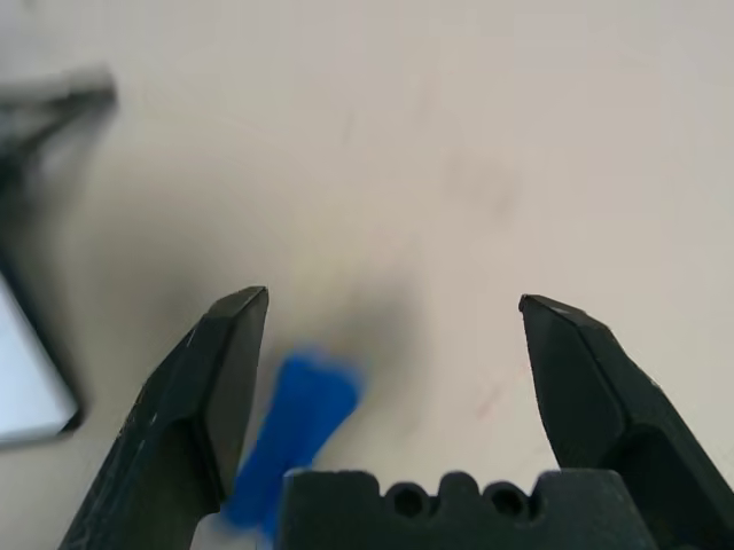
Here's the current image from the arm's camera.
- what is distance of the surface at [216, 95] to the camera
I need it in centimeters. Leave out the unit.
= 22.0
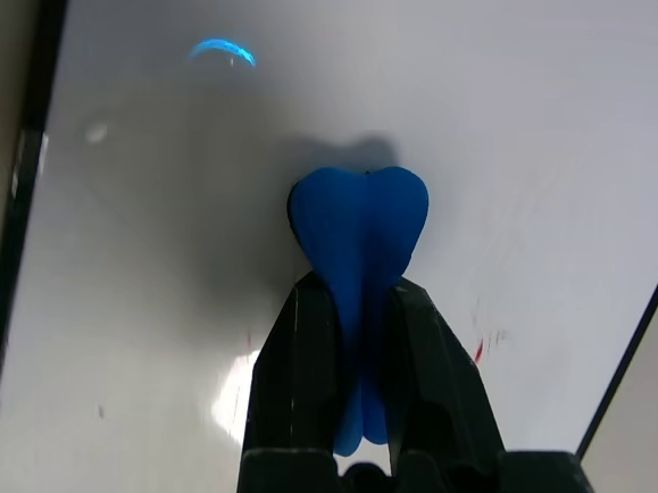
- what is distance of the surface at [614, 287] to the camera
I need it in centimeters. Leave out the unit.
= 15.8
